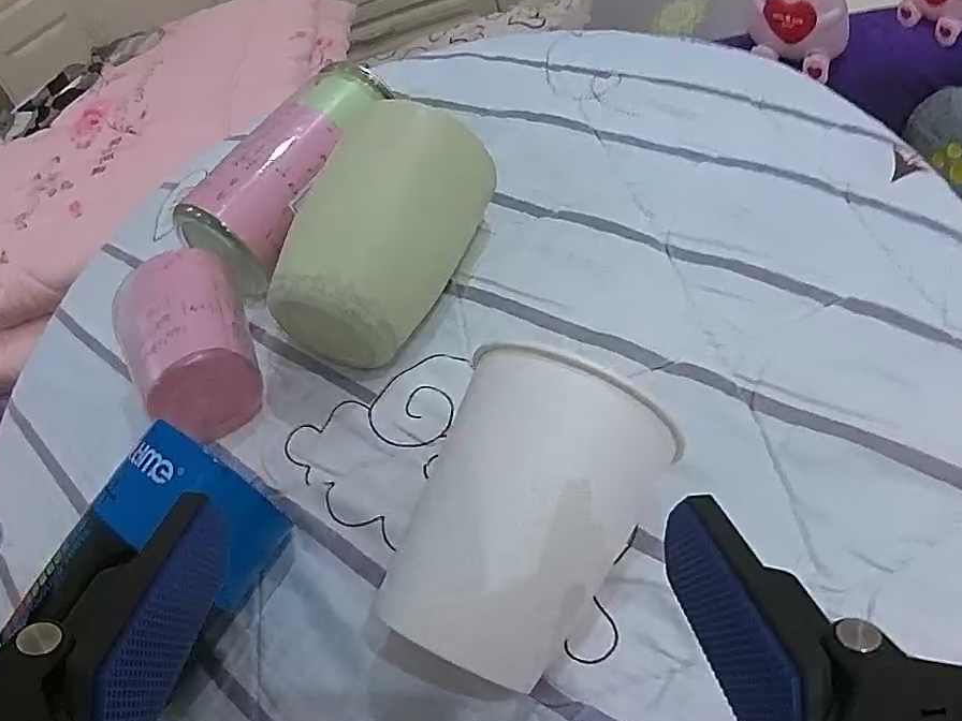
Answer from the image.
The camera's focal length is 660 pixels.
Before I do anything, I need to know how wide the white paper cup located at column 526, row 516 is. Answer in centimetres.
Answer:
about 5.9 cm
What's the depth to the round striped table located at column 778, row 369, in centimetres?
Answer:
about 22.6 cm
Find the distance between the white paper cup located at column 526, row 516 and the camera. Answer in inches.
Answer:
about 6.5 in
